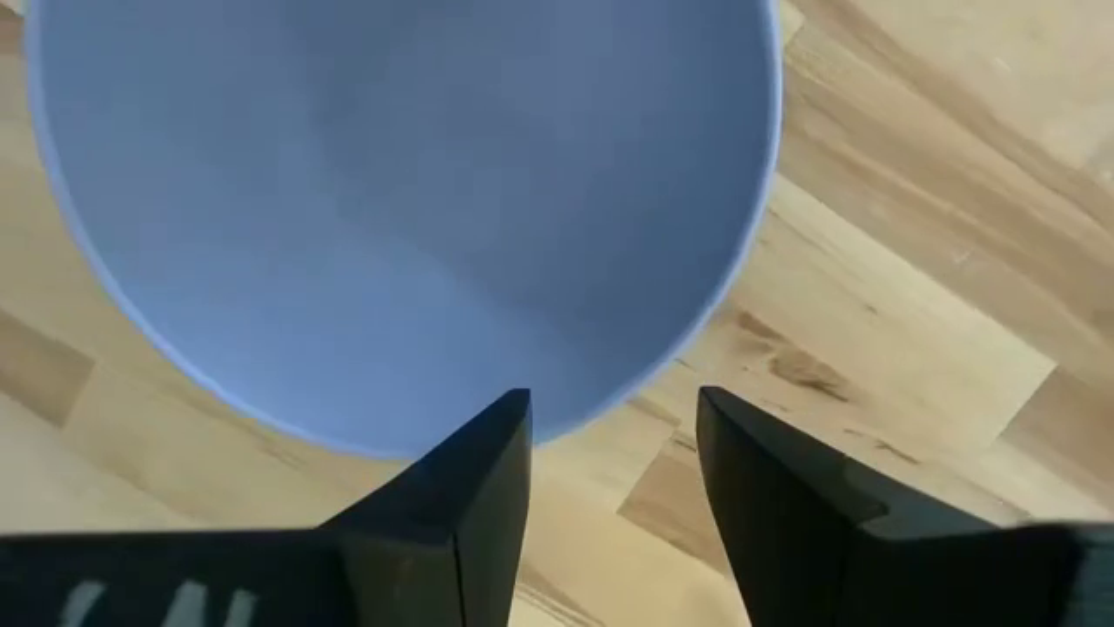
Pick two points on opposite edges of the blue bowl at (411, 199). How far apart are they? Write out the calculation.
Real size ≈ 14.1 cm
Edge pixels: (72, 229), (754, 229)
Apparent size = 754 - 72 = 682 px
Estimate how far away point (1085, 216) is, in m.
0.184
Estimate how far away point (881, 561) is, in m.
0.053
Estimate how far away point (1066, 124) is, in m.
0.178
